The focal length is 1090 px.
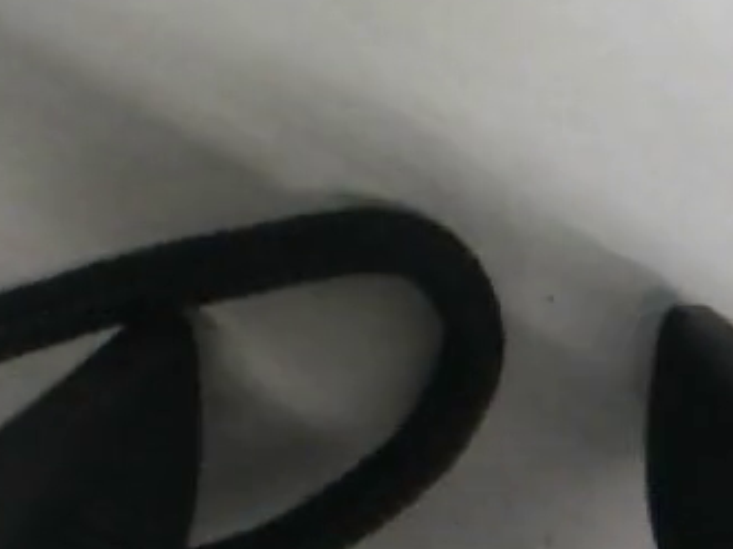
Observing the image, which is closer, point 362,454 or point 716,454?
point 716,454

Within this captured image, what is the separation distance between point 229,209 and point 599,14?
0.155 feet

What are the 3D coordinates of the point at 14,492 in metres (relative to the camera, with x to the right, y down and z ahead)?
(-0.025, 0.015, 0.082)

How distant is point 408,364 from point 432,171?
0.02 metres

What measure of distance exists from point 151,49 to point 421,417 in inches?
2.07

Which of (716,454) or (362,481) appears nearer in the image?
(716,454)

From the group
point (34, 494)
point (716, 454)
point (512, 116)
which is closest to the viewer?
point (34, 494)

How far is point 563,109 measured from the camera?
0.403 feet

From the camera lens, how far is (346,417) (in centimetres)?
13.2

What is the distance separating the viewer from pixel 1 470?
85 millimetres

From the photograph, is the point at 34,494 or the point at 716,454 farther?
the point at 716,454

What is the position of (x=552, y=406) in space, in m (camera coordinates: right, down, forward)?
(0.022, 0.015, 0.132)

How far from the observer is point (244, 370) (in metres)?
0.13

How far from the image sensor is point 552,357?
131mm

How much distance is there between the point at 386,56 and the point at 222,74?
0.060ft

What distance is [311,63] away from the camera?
12.0 cm

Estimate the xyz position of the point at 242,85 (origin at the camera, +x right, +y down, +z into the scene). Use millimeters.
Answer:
(-14, -21, 120)

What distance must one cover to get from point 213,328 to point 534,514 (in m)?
0.04

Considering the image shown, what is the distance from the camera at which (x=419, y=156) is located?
4.86 inches

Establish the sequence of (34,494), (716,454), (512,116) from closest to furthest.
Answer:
(34,494), (716,454), (512,116)

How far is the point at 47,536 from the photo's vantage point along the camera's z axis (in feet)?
0.26

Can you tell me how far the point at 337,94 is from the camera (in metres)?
0.12
